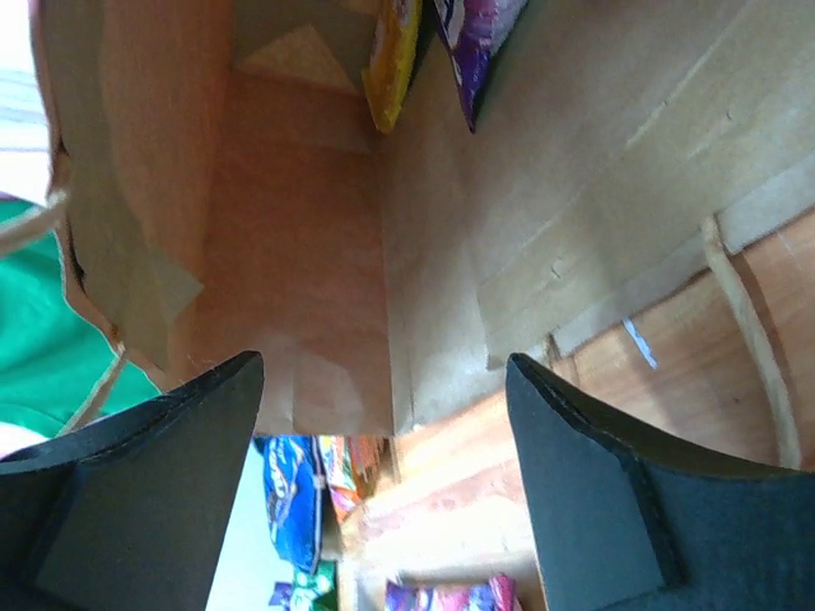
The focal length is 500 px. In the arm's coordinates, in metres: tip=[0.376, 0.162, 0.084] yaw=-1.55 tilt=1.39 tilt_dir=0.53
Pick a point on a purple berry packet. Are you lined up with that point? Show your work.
Purple berry packet: pixel (474, 26)
Going straight down, the gripper lands at: (578, 370)
Gap right in the image ~ -0.021 m
Gap up in the image ~ 0.145 m
Image right, in the arm's axes = (cos(yaw), sin(yaw)) = (cos(-1.55), sin(-1.55)) = (0.021, -1.000)
Image up, in the arm's axes = (-sin(yaw), cos(yaw)) = (1.000, 0.021)
Move = gap right * image right + gap up * image up = -0.021 * (0.021, -1.000) + 0.145 * (1.000, 0.021) = (0.145, 0.024) m
Target = tip + move = (0.376, 0.162) + (0.145, 0.024) = (0.521, 0.186) m
Distance to move = sqrt(0.145**2 + 0.024**2) = 0.147 m
Lined up (within 0.02 m)? 0.147 >= 0.02, so no
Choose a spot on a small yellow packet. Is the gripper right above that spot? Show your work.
Small yellow packet: pixel (386, 77)
Going straight down, the gripper lands at: (578, 370)
Gap right in the image ~ -0.130 m
Gap up in the image ~ 0.190 m
Image right, in the arm's axes = (cos(yaw), sin(yaw)) = (cos(-1.55), sin(-1.55)) = (0.021, -1.000)
Image up, in the arm's axes = (-sin(yaw), cos(yaw)) = (1.000, 0.021)
Move = gap right * image right + gap up * image up = -0.130 * (0.021, -1.000) + 0.190 * (1.000, 0.021) = (0.187, 0.134) m
Target = tip + move = (0.376, 0.162) + (0.187, 0.134) = (0.563, 0.296) m
Distance to move = sqrt(0.187**2 + 0.134**2) = 0.230 m
Lined up (within 0.02 m)? 0.230 >= 0.02, so no
